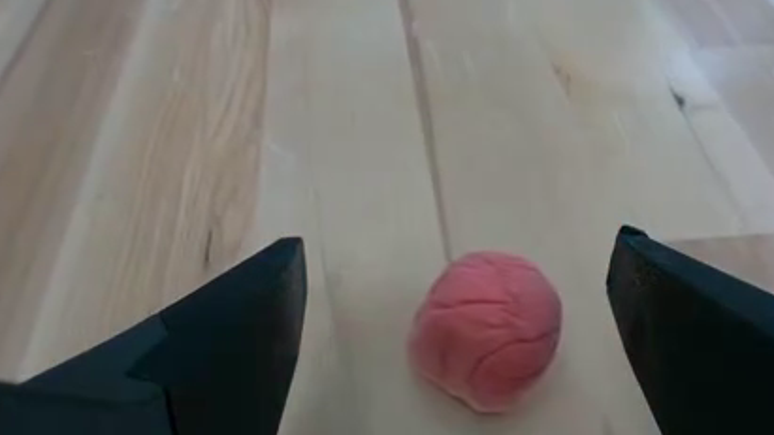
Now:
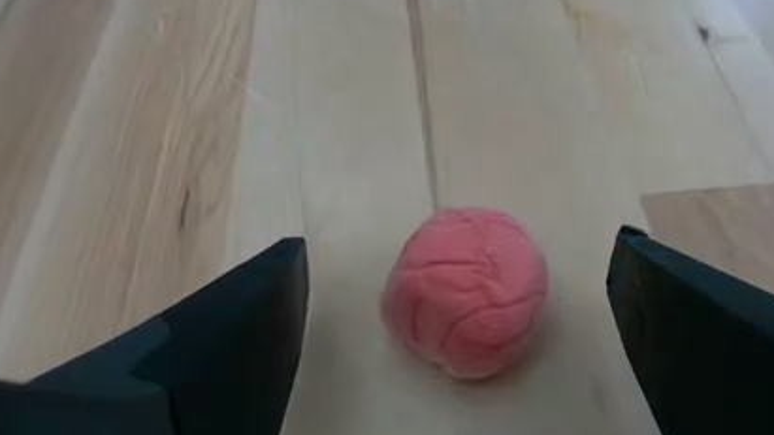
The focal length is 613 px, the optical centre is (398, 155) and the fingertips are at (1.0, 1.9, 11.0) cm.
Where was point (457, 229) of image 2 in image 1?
[483, 271]
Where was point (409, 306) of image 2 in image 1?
[439, 342]
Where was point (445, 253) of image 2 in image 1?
[474, 292]
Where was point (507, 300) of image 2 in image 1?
[531, 336]
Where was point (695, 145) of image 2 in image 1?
[678, 201]
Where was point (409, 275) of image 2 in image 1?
[440, 314]
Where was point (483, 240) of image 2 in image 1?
[507, 281]
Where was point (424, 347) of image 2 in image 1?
[450, 382]
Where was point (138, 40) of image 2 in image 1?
[154, 87]
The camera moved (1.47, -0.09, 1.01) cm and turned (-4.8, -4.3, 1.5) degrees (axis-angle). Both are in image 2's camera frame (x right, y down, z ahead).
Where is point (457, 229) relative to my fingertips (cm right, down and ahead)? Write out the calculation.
In image 1: (483, 271)
Lens distortion: small
Without the rotation = (483, 271) rotated by (4.8, 4.3, -1.5) degrees = (532, 217)
Parallax in x = 532 - 457 = 75 px
Pixels from centre = 532 - 398 = 134 px
Depth = (focal length · move right - pixels from centre · move ahead) / parallax = (613 · 1.47 - 134 · 1.01) / 75 = (901.11 - 135.34) / 75 = 765.77 / 75 = 10.2 cm
Right of the camera = (x - centre x) · depth / focal length = (457 - 398) · 10.2 / 613 = 1.0 cm
Down from the camera = (y - centre y) · depth / focal length = (229 - 155) · 10.2 / 613 = 1.2 cm
From the fingertips = (right, down, depth) - fingertips = (1.0, 1.2, 10.2) - (1.0, 1.9, 11.0) = (0.0, -0.7, -0.8) cm
Between the fingers? yes
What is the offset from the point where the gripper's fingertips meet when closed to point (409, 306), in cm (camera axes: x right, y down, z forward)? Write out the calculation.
In image 1: (439, 342)
Lens distortion: small
Without the rotation = (439, 342) rotated by (4.8, 4.3, -1.5) degrees = (488, 287)
Parallax in x = 488 - 409 = 79 px
Pixels from centre = 488 - 398 = 90 px
Depth = (focal length · move right - pixels from centre · move ahead) / parallax = (613 · 1.47 - 90 · 1.01) / 79 = (901.11 - 90.9) / 79 = 810.21 / 79 = 10.3 cm
Right of the camera = (x - centre x) · depth / focal length = (409 - 398) · 10.3 / 613 = 0.2 cm
Down from the camera = (y - centre y) · depth / focal length = (306 - 155) · 10.3 / 613 = 2.5 cm
From the fingertips = (right, down, depth) - fingertips = (0.2, 2.5, 10.3) - (1.0, 1.9, 11.0) = (-0.8, 0.6, -0.7) cm
Between the fingers? yes
